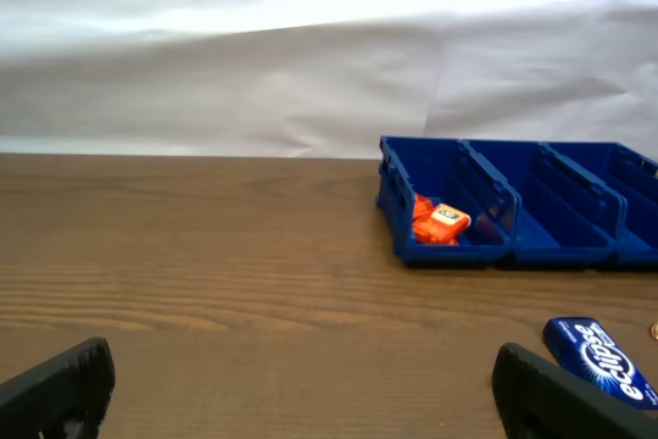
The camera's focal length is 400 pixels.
[request] Going 37 cm along the direction the fingers point: short of the blue pack still?
[reply] no
[request] Need to know: does aligning with the blue pack require a leftward move of the jaws?
[reply] no
